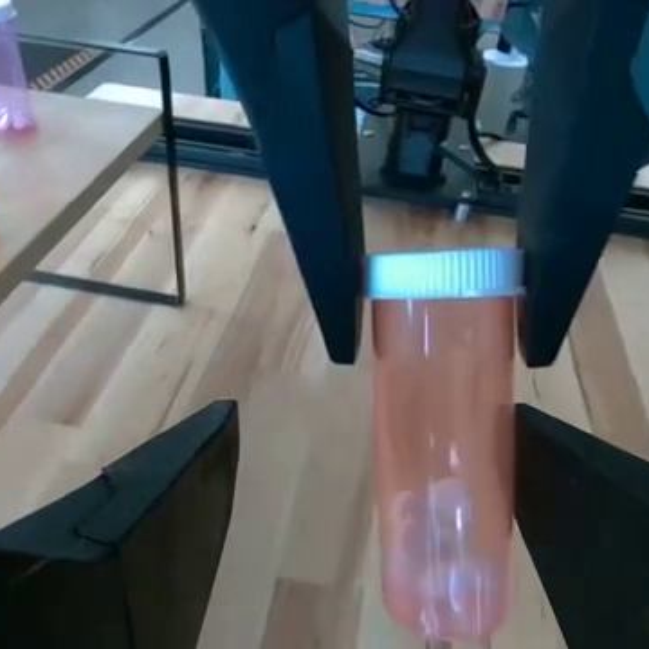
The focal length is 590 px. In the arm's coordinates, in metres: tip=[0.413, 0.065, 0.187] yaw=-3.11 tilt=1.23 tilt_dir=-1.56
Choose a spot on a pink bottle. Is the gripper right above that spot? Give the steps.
Pink bottle: at (442, 291)
Where the gripper would land: (382, 430)
Offset right in the image ~ 0.005 m
Offset up in the image ~ -0.001 m
Image right, in the arm's axes = (cos(yaw), sin(yaw)) = (cos(-3.11), sin(-3.11)) = (-1.000, -0.032)
Image up, in the arm's axes = (-sin(yaw), cos(yaw)) = (0.032, -1.000)
Move = offset right * image right + offset up * image up = 0.005 * (-1.000, -0.032) + (-0.001) * (0.032, -1.000) = (-0.005, 0.001) m
New position = tip + move = (0.413, 0.065) + (-0.005, 0.001) = (0.408, 0.066) m
Distance to move = sqrt((-0.005)**2 + 0.001**2) = 0.005 m
Lined up (within 0.02 m)? 0.005 < 0.02, so yes
